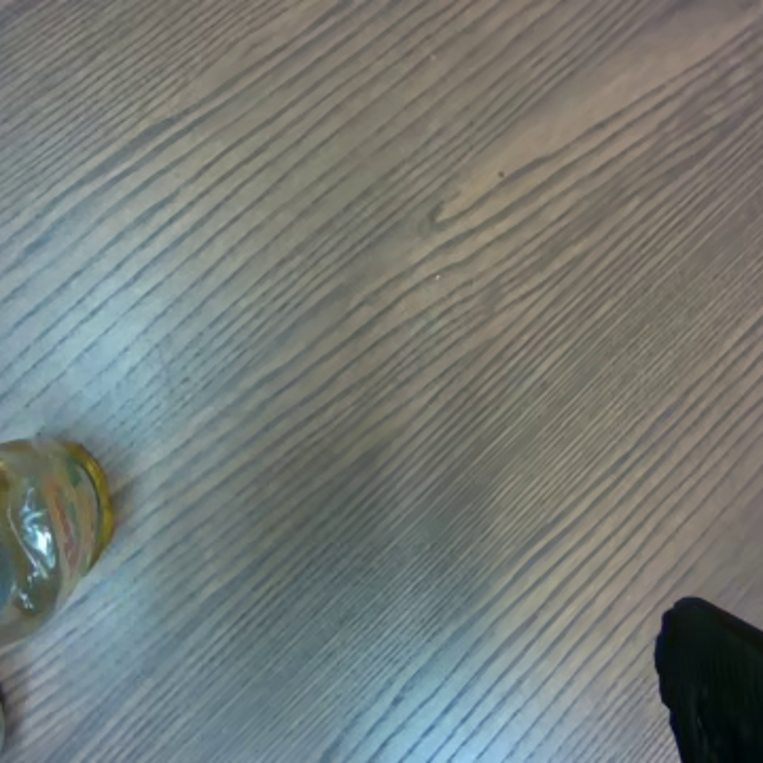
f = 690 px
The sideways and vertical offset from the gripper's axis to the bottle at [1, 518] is 9.1 centimeters to the left and 4.2 centimeters down.
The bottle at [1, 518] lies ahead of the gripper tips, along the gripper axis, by 8.3 centimeters.
